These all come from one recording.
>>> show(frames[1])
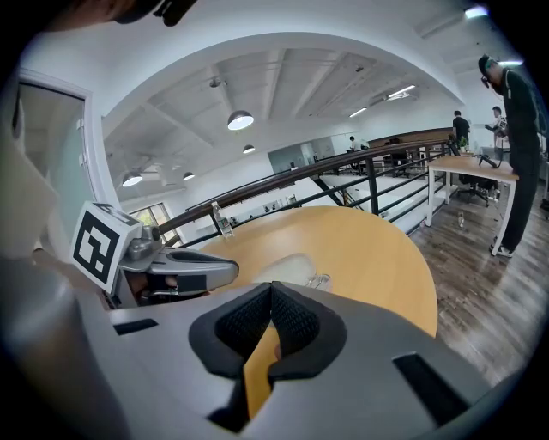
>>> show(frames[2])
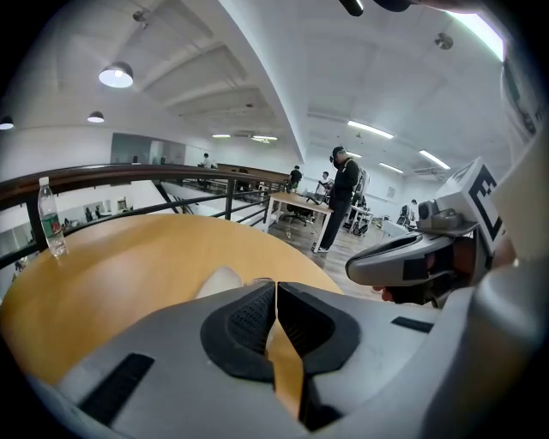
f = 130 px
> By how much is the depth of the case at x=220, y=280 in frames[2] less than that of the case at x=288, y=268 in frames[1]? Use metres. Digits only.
0.08
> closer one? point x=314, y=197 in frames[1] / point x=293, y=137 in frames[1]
point x=314, y=197 in frames[1]
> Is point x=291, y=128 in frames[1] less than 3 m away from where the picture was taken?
No.
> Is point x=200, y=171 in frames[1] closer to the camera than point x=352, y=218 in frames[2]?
No.
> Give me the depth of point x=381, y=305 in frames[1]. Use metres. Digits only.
0.17
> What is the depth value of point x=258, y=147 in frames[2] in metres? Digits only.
5.70
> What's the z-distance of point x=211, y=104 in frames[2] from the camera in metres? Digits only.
3.49
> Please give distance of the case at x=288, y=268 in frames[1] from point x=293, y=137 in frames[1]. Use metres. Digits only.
6.49
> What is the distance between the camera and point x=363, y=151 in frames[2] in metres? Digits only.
5.07
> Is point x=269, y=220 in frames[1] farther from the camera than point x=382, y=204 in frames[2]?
No.
